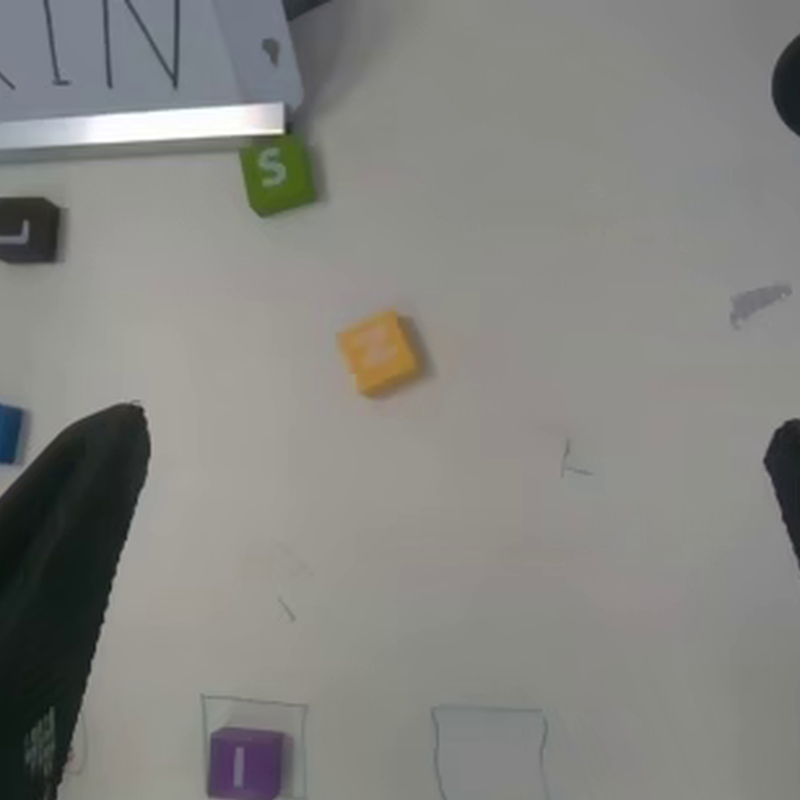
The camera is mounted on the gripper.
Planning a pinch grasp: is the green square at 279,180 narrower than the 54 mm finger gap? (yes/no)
Yes

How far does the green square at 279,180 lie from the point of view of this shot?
The estimated depth of the green square at 279,180 from the camera is 15.6 in.

